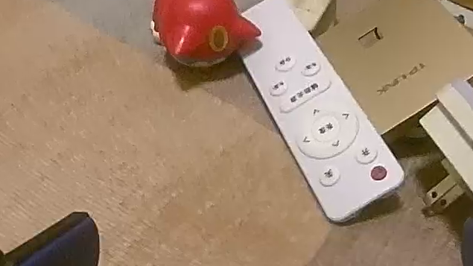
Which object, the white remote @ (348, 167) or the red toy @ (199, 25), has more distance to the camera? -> Looks like the red toy.
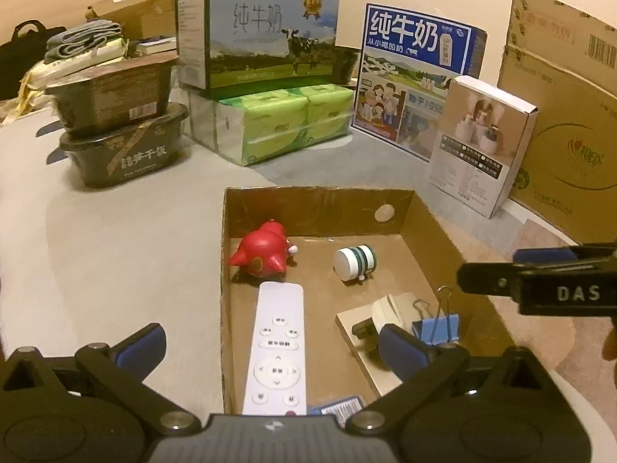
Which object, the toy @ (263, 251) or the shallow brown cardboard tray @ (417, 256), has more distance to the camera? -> Looks like the shallow brown cardboard tray.
